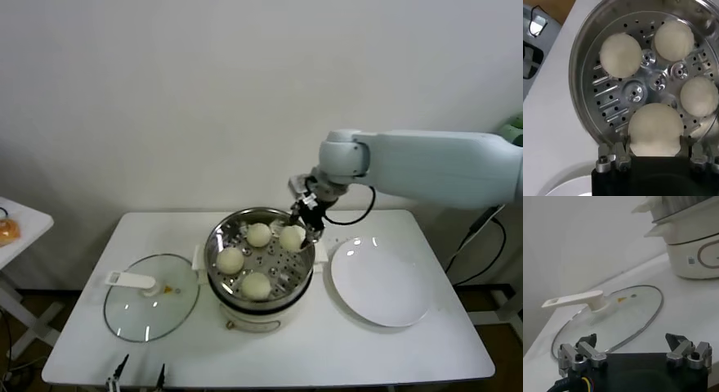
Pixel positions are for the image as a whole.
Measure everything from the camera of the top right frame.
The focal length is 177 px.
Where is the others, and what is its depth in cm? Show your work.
Location: (620, 51)
Edges: (610, 75), (630, 36)
Size in pixels = √((630 − 610)² + (75 − 36)²) = 44 px
Real size ≈ 7.5 cm
Distance from the camera = focal length × real size ÷ size in pixels = 177 × 7.5 ÷ 44 = 30.2 cm
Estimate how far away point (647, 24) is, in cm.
34.5
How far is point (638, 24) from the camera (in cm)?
34.1
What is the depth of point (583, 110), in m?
0.27
